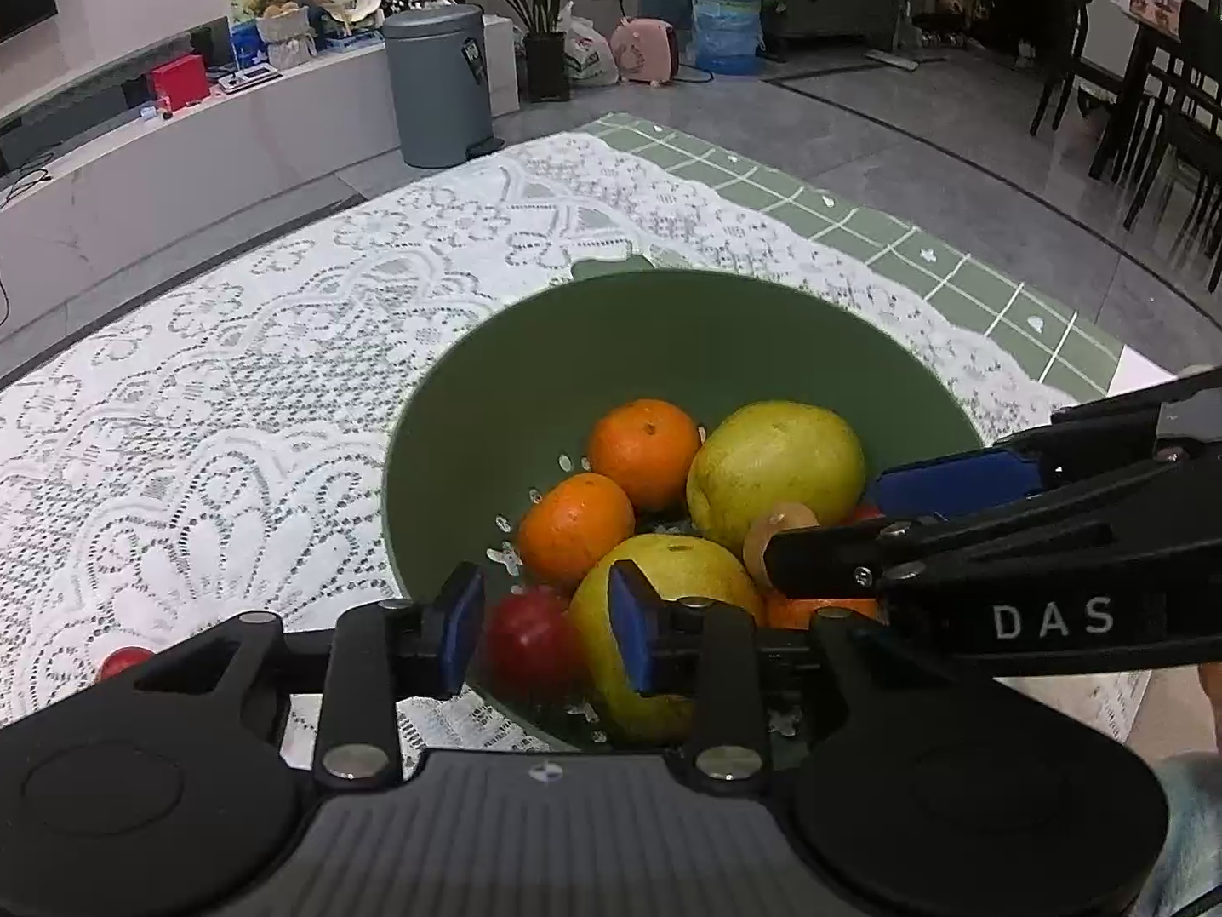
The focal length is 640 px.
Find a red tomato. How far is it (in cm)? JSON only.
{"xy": [533, 654], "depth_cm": 18.1}
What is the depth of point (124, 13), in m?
1.115
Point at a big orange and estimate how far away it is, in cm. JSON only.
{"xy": [581, 519], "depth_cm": 21.8}
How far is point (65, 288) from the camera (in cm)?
123.1
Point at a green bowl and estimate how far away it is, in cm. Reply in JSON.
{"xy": [500, 420], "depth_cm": 24.5}
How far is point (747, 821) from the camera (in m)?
0.051
